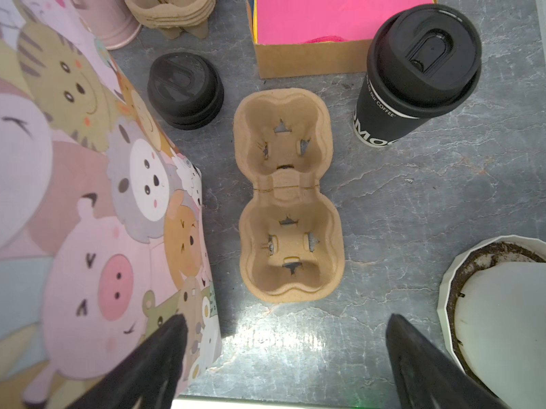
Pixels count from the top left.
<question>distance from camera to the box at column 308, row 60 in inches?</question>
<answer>Roughly 10.8 inches.</answer>
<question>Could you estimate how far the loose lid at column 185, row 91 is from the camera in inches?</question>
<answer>Roughly 11.0 inches.</answer>
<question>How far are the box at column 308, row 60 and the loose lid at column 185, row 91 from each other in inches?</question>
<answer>Roughly 6.0 inches.</answer>
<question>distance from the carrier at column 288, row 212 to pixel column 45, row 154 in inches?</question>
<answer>Roughly 7.7 inches.</answer>
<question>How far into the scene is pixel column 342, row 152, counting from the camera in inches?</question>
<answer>Roughly 11.3 inches.</answer>
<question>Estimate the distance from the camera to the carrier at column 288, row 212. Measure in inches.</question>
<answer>Roughly 10.1 inches.</answer>
